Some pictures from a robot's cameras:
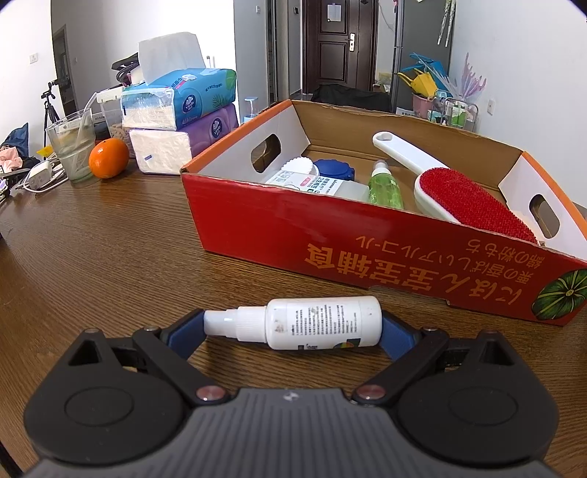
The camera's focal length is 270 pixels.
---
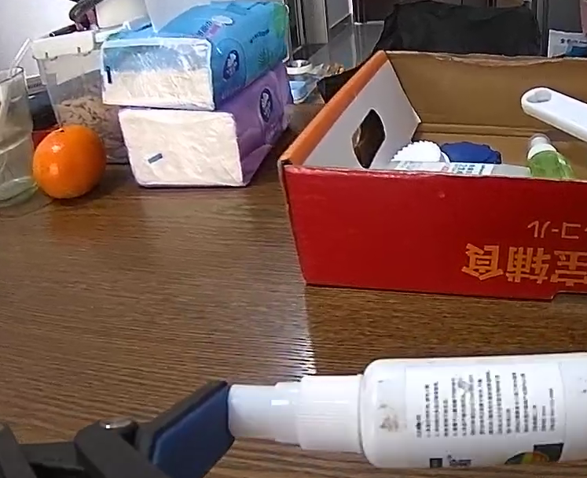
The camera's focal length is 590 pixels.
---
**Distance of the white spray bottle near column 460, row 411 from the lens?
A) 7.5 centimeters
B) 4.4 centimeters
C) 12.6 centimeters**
C

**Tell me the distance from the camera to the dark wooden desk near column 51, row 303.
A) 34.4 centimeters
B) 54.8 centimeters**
A

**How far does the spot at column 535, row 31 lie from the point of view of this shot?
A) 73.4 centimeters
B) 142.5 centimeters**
B

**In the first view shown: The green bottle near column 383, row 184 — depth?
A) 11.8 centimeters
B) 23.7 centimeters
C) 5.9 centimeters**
B

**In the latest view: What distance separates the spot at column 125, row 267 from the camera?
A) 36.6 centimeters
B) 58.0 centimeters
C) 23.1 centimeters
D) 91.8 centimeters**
A

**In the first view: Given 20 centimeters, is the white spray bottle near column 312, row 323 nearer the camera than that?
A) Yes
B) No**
A

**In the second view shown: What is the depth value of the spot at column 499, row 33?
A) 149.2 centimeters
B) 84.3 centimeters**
A

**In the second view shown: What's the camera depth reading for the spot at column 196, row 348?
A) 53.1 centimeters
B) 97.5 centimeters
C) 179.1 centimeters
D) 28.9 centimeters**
D

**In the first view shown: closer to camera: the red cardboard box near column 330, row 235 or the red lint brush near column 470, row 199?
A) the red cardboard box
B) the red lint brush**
A

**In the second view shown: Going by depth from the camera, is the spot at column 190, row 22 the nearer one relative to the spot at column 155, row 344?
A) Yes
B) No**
B

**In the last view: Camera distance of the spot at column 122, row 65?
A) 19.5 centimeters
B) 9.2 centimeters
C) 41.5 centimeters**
C

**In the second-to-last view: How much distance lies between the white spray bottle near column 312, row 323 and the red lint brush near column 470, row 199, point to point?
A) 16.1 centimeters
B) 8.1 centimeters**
A

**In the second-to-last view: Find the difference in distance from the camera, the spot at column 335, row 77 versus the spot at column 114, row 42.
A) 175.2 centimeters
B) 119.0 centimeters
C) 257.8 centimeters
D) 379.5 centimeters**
A

